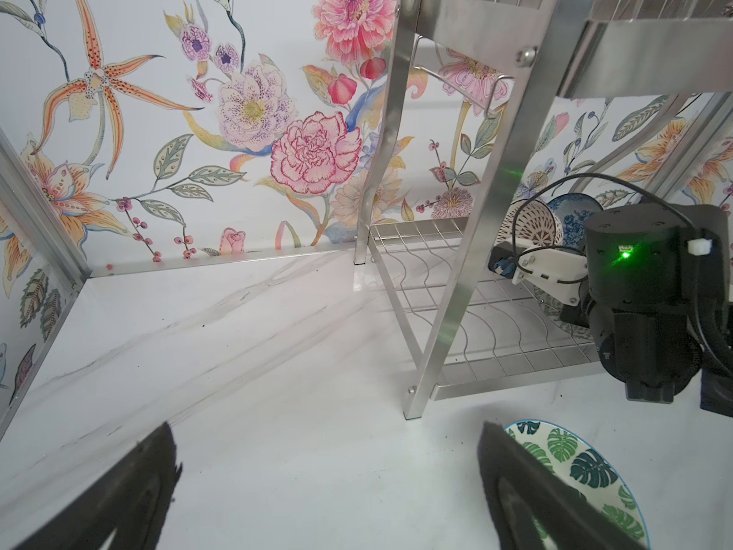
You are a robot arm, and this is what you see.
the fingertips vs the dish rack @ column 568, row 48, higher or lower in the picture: lower
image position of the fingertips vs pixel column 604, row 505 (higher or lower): higher
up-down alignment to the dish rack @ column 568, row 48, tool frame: 109 mm up
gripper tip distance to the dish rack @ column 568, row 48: 193 mm
